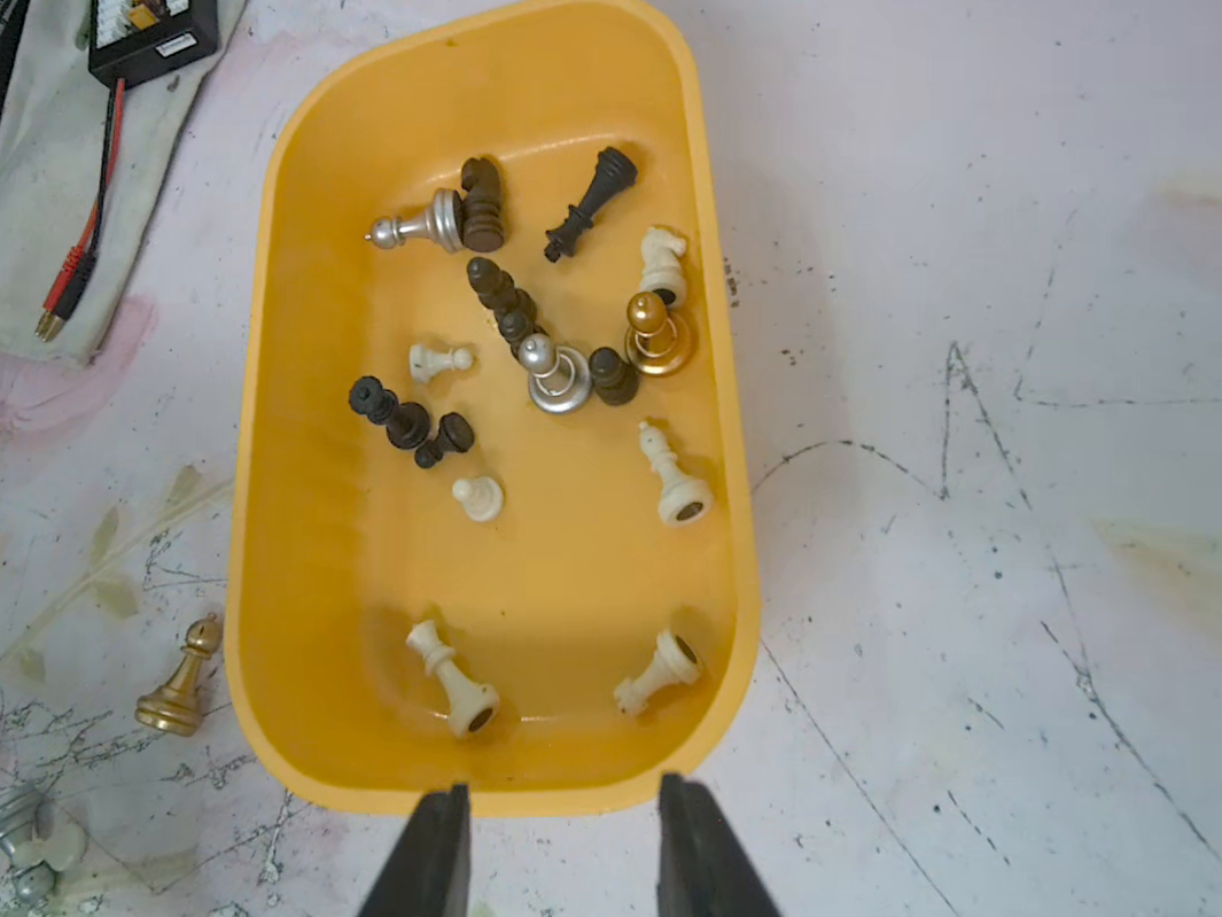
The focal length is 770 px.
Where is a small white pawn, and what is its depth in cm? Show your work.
Pixel: (474, 698)
Edges: (427, 620), (481, 726)
Size in the image = √((481 - 427)² + (726 - 620)²) = 119 px
Actual size ≈ 4.1 cm
Distance from the camera = focal length × actual size / size in the image = 770 × 4.1 / 119 = 26.5 cm
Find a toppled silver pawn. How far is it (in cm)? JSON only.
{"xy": [436, 224], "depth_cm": 31.2}
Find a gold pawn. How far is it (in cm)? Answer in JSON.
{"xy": [168, 707], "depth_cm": 29.3}
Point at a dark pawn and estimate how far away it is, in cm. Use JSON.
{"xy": [612, 372], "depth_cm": 27.1}
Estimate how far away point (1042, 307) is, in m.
0.256
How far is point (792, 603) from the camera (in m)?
0.254
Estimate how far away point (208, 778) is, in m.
0.302
